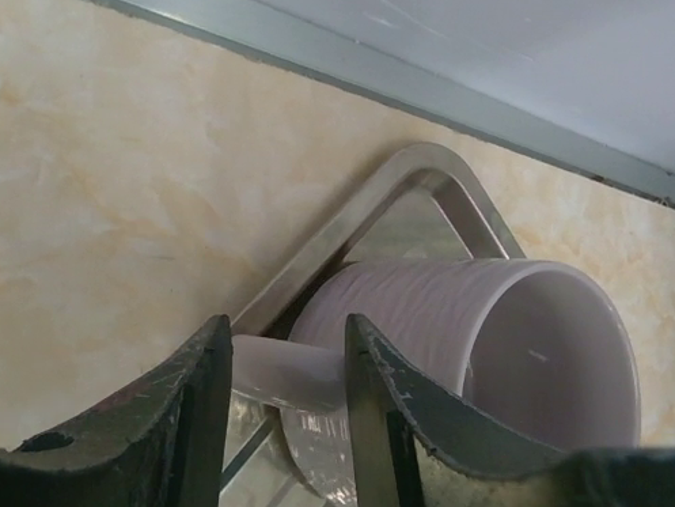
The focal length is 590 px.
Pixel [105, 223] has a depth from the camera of 19 centimeters.
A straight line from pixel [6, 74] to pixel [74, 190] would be 4 centimeters long.
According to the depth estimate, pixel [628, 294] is 37 centimeters from the camera.
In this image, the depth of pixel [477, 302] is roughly 17 centimeters.
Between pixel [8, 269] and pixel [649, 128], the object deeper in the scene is pixel [649, 128].
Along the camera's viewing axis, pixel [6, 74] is 18 centimeters out.
